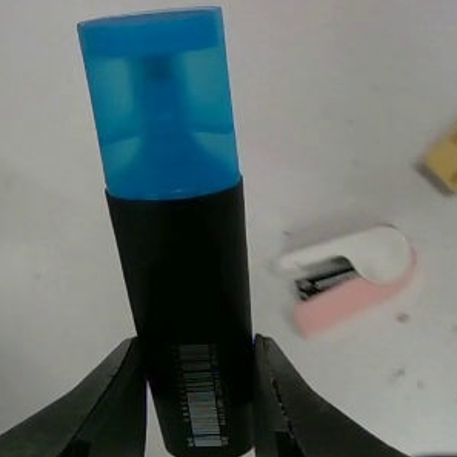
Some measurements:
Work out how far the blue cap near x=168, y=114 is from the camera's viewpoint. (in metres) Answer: About 0.113 metres.
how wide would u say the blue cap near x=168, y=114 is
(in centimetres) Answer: About 2.6 centimetres.
